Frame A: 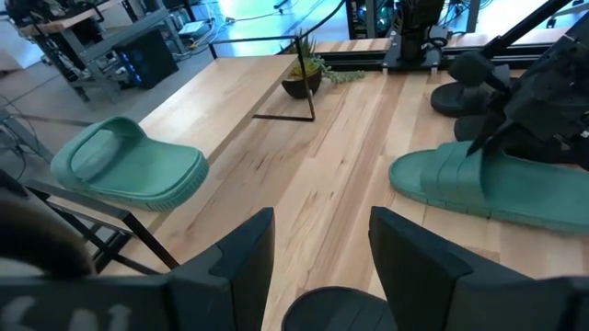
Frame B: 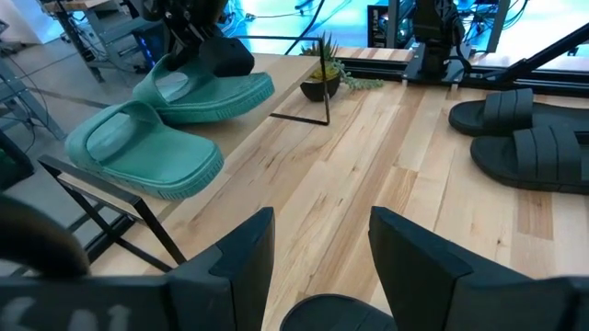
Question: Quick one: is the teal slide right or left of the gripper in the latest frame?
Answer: Left.

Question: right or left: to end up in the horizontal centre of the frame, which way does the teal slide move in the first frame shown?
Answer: Right.

